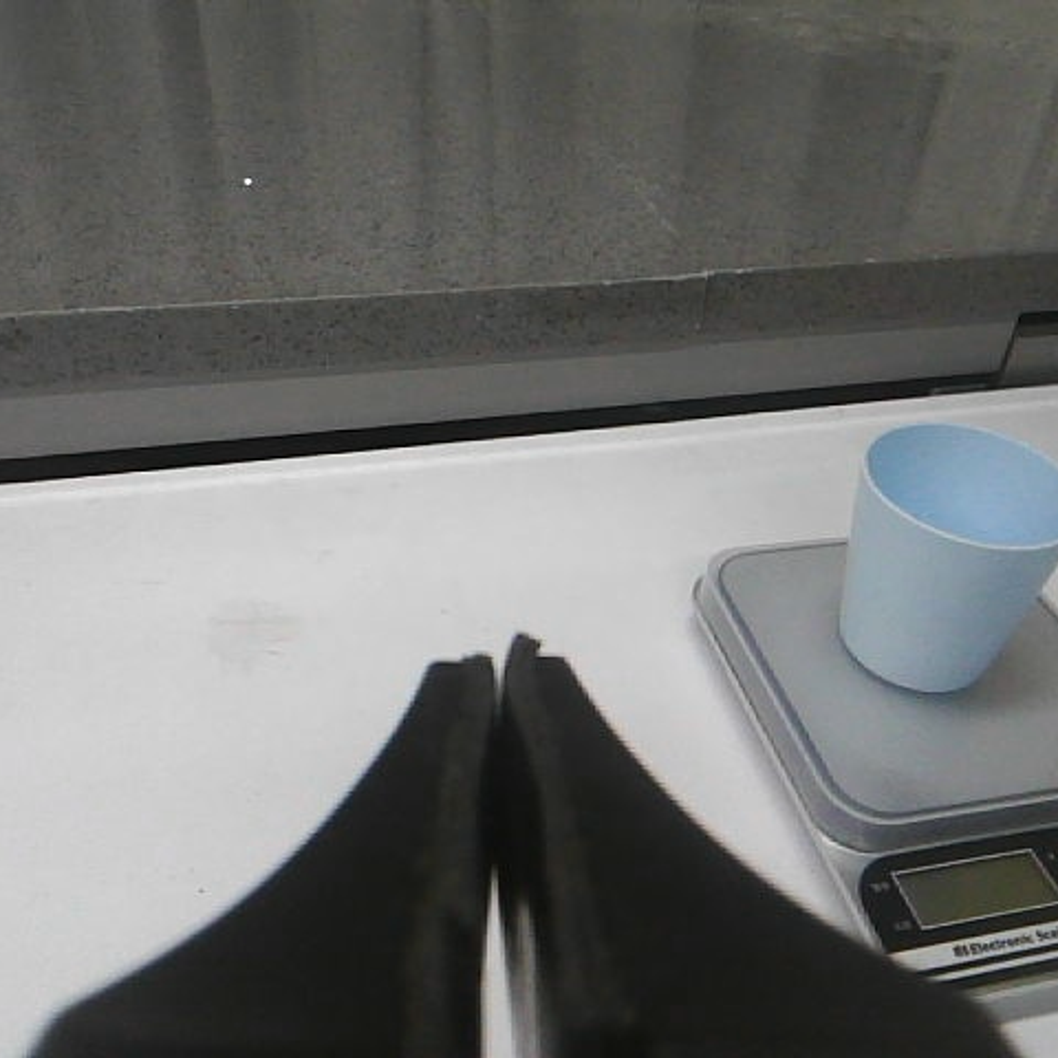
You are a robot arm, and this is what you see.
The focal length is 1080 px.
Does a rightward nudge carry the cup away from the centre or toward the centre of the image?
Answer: away from the centre
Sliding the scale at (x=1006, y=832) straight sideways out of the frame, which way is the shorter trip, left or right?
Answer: right
